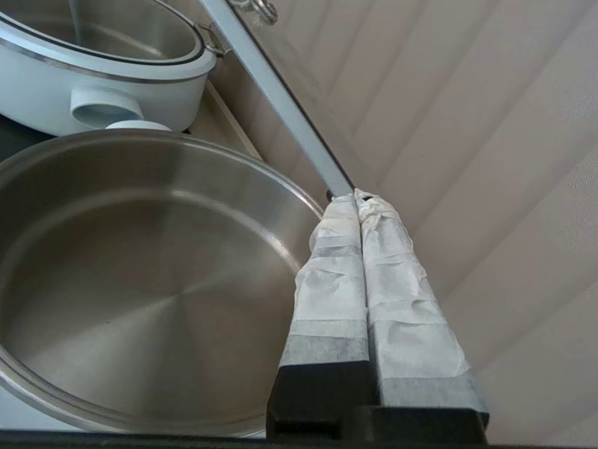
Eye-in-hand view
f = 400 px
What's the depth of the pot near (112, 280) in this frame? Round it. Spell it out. Forty-one centimetres.
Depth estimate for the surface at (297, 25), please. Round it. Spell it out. Fifty-nine centimetres.
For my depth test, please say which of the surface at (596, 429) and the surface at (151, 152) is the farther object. The surface at (151, 152).
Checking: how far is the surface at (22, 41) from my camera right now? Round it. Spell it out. Forty-six centimetres.
